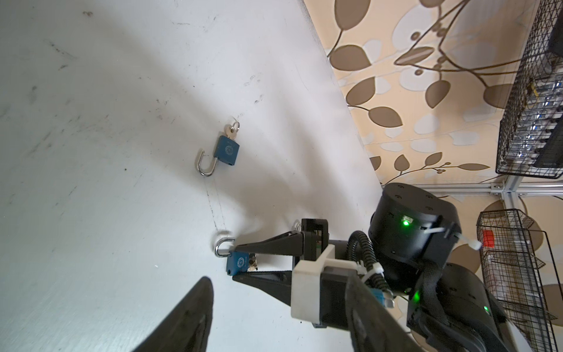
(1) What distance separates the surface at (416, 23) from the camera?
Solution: 40.6 centimeters
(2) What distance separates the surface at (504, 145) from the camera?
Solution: 41.6 centimeters
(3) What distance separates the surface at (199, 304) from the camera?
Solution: 7.8 centimeters
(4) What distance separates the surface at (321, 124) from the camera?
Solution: 43.7 centimeters
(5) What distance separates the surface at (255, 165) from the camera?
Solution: 26.9 centimeters
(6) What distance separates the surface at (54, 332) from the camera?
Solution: 12.2 centimeters
